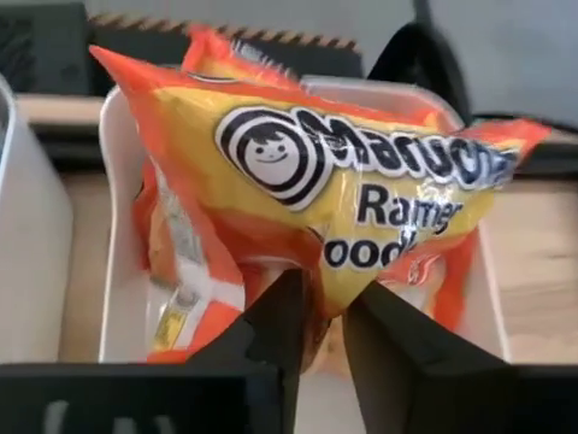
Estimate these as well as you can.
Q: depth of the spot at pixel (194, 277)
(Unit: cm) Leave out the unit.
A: 11.4
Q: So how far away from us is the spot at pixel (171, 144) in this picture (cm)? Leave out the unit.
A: 8.2
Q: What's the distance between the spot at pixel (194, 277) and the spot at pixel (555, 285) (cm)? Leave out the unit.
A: 23.5
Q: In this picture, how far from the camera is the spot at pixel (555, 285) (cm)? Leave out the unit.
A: 24.2
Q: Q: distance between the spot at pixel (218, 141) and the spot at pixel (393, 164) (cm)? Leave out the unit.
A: 3.6
